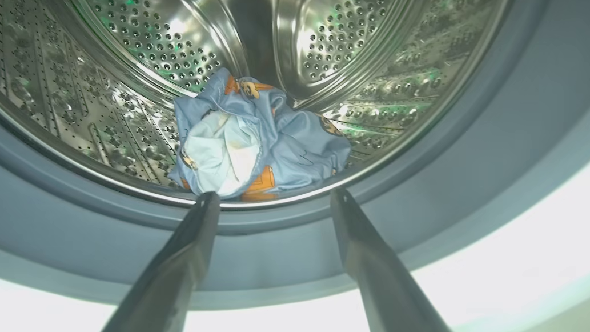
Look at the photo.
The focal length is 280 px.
> From the camera, how far is the spot at (364, 193) (cm)?
20.9 cm
> distance from the spot at (223, 9) to the spot at (562, 118) (cm)?
36.9 cm
> Quick one: the spot at (223, 9) nearer the lens than the spot at (562, 118)? Reply YES or NO.
NO
> how about the spot at (404, 76), is it farther than 29 cm from the camera
Reply YES or NO.
YES
> Which one's nearer, the spot at (270, 163) or the spot at (492, 274)?
The spot at (492, 274)
> What's the z-distance of the spot at (283, 230) from the camera (cm)?
21.5 cm
